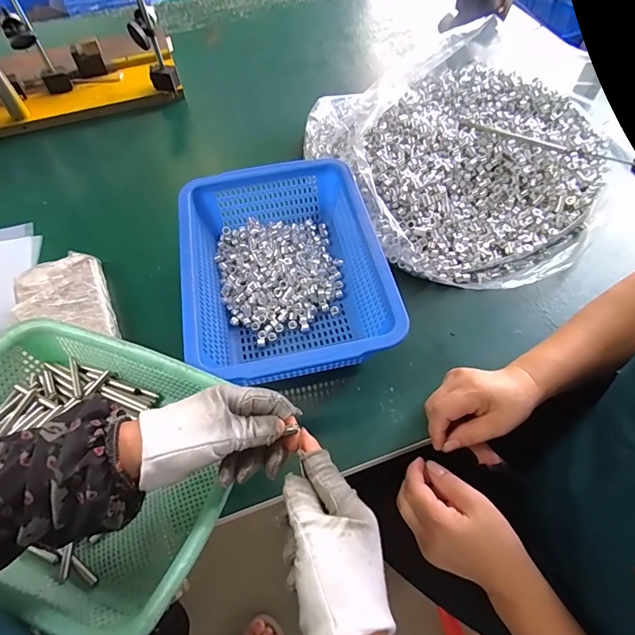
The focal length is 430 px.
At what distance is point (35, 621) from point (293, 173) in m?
0.537

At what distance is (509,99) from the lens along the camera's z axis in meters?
0.698

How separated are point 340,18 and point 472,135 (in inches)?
24.96

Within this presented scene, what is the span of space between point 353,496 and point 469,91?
713 mm

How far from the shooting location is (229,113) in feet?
2.779

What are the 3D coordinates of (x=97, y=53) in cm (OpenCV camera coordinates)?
(-45.6, -54.5, 88.7)

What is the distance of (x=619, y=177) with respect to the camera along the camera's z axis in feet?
2.259

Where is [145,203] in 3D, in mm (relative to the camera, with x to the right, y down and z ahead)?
(-300, -199, 746)

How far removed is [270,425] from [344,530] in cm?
8.9

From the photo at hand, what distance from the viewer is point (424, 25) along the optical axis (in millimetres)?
984

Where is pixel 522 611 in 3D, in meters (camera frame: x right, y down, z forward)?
(0.177, 0.253, 0.369)

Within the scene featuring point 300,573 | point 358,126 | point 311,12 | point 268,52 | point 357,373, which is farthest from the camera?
point 311,12

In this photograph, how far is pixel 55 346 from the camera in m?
0.467

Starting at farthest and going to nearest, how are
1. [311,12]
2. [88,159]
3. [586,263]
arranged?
[311,12]
[88,159]
[586,263]

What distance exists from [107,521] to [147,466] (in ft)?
0.160

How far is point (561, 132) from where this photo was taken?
686 millimetres

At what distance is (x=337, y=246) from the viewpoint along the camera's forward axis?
631 mm

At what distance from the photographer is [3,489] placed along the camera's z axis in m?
0.263

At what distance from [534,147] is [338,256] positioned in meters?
0.345

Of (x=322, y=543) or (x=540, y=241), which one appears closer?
(x=322, y=543)

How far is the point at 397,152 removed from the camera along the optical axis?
0.659 meters

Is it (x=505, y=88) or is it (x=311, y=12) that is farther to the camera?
(x=311, y=12)

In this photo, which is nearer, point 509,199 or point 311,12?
point 509,199
